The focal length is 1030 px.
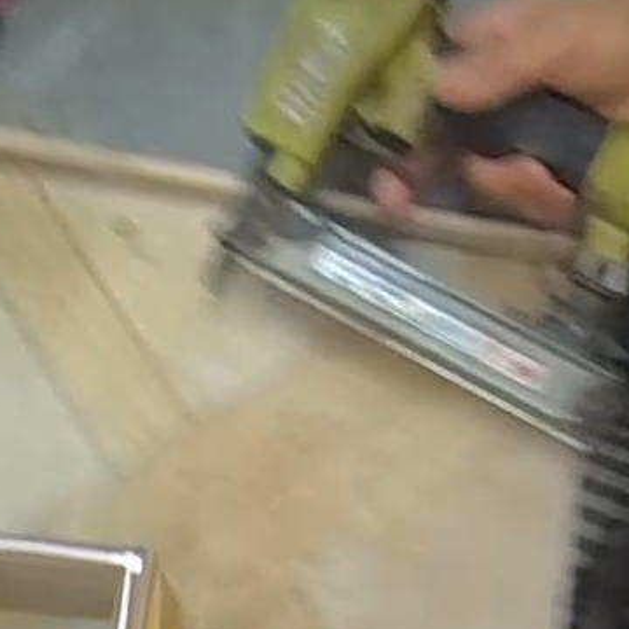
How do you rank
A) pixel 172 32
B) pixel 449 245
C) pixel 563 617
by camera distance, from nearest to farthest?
pixel 563 617, pixel 449 245, pixel 172 32

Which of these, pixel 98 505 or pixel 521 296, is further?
pixel 521 296

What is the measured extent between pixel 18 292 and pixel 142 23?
15.0 cm

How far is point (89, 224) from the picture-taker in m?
0.463

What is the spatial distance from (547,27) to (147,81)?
19.7cm

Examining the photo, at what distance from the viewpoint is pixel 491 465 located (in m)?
0.422

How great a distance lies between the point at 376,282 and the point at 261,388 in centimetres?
6.6

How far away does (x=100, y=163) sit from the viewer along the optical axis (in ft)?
1.521

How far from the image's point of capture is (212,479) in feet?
1.365

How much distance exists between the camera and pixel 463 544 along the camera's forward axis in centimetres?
41.0

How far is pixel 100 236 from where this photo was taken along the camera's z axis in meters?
0.460

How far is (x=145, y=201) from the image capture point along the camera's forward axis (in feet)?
1.514

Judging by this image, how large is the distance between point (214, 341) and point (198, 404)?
29 mm

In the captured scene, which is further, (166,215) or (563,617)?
(166,215)

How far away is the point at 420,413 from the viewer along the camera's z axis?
0.430 metres

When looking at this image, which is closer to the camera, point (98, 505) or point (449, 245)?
point (98, 505)

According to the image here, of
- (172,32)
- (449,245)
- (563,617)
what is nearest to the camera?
(563,617)

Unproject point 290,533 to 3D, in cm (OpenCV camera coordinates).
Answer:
(-0.9, 8.7, 40.7)

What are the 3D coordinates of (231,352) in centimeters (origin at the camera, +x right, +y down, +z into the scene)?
(-3.5, 1.6, 43.9)

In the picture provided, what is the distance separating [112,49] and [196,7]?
4.7 cm

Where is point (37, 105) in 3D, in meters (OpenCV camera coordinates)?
(-0.131, -0.098, 0.492)

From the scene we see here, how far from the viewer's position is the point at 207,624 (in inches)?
15.45
